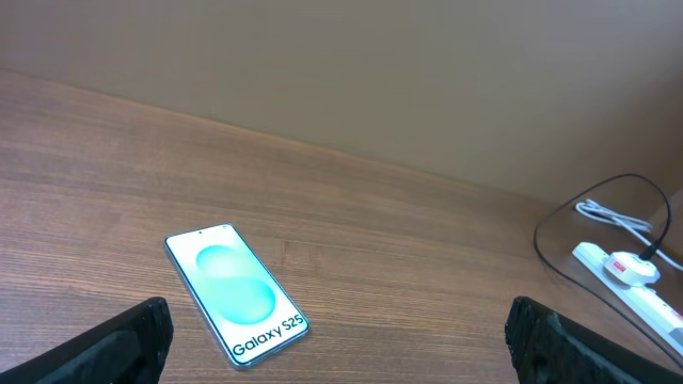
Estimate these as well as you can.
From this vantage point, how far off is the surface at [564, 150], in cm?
Around 73.8 centimetres
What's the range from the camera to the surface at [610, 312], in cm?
Around 48.6 centimetres
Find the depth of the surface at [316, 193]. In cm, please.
Around 49.1 centimetres
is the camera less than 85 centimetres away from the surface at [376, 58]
Yes
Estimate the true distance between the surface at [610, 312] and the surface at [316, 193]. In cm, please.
Around 45.1 centimetres
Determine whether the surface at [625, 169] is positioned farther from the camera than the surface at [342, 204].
Yes
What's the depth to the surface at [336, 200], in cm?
Around 49.5 centimetres
